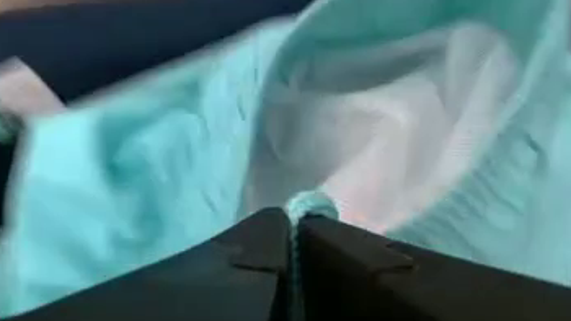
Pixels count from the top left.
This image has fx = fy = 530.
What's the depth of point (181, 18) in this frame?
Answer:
203 mm
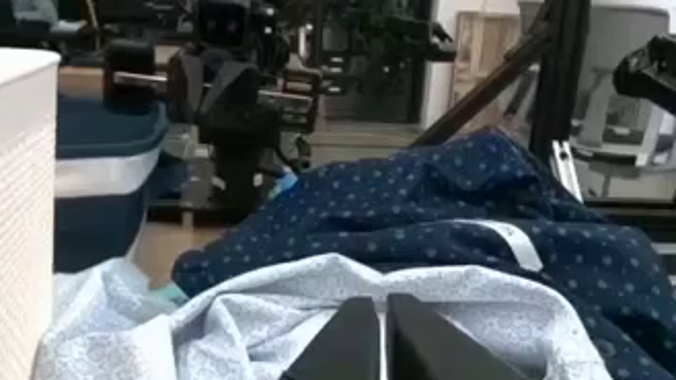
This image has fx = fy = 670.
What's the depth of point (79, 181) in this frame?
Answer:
463 mm
